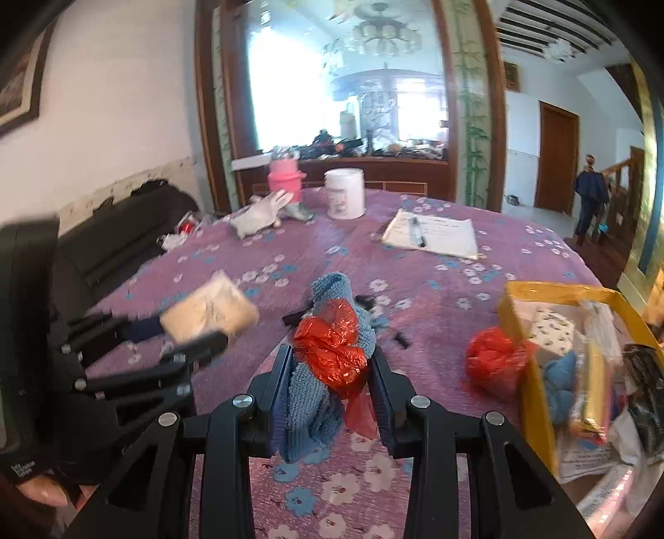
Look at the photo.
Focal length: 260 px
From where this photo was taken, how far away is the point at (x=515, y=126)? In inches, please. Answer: 107.0 inches
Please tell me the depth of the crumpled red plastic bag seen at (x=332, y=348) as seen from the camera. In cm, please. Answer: 10.6 centimeters
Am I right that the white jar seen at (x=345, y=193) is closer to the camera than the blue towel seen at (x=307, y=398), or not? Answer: no
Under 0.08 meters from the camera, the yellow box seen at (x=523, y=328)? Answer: no
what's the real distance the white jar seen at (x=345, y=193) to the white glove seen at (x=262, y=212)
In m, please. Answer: 0.186 meters
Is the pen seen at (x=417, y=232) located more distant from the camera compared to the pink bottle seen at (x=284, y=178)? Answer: no
